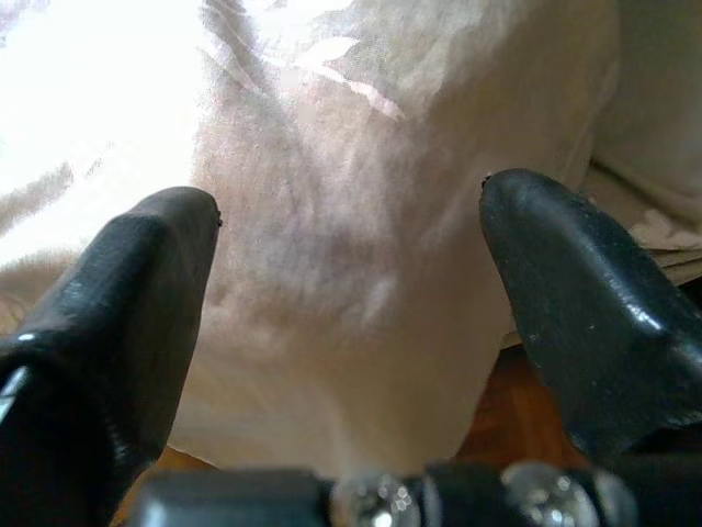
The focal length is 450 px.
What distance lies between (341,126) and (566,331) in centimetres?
9.1

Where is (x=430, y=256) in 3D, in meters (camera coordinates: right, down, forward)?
(0.026, -0.001, 0.141)

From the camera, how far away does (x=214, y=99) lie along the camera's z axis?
0.445 ft

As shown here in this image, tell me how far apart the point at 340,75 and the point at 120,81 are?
0.074 meters

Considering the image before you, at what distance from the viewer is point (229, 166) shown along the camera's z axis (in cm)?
13.2

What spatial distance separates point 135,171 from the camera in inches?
5.47

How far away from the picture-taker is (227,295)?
13.7 centimetres

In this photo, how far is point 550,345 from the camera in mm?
72

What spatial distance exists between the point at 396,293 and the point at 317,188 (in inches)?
1.65

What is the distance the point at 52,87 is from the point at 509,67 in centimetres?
15.6

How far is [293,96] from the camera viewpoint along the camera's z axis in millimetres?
137

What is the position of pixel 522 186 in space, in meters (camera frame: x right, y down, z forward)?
(0.033, -0.014, 0.082)

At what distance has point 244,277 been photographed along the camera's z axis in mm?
135

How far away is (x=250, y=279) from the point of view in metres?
0.135

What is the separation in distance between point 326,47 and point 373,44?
15mm

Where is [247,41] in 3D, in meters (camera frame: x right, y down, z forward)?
(-0.033, -0.071, 0.140)

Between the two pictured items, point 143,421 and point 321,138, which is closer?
point 143,421

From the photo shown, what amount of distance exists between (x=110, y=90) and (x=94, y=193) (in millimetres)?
35

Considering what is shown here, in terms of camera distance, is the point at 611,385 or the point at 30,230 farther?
the point at 30,230

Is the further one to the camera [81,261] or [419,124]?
[419,124]

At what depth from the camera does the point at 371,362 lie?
0.149 metres
